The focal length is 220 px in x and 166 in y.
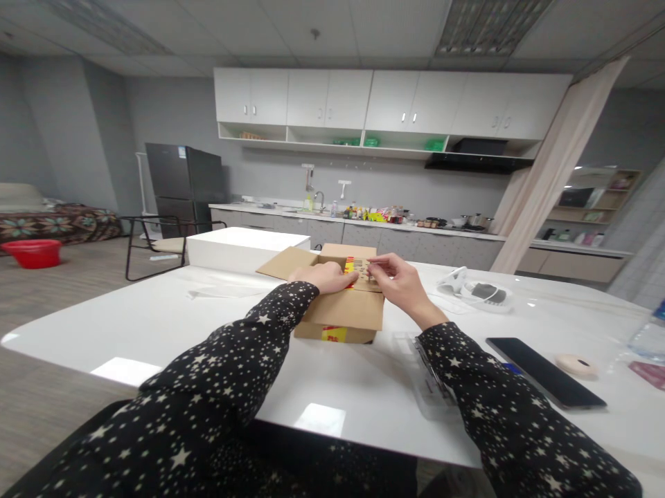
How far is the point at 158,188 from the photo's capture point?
274.6 cm

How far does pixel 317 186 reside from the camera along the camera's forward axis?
2.90 m

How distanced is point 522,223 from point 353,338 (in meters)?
2.39

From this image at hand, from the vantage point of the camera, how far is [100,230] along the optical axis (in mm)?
3746

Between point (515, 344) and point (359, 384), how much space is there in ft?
1.20

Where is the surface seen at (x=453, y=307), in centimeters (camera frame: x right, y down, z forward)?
(35.6, 22.6, 60.9)

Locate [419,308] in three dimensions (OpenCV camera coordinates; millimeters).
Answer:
(127, 116, 306)

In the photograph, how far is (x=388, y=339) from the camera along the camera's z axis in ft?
1.40

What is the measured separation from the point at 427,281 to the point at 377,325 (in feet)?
1.84

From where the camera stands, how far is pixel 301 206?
2998 millimetres

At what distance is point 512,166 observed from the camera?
212.5 cm

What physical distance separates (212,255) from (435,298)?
759mm

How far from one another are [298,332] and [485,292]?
0.54 metres

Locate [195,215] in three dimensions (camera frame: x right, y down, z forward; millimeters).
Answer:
(-1748, -578, 2948)

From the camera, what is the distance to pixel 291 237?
2.673 ft

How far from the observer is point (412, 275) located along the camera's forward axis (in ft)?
1.08

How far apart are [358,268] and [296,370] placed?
0.874ft

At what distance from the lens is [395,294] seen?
0.33 meters
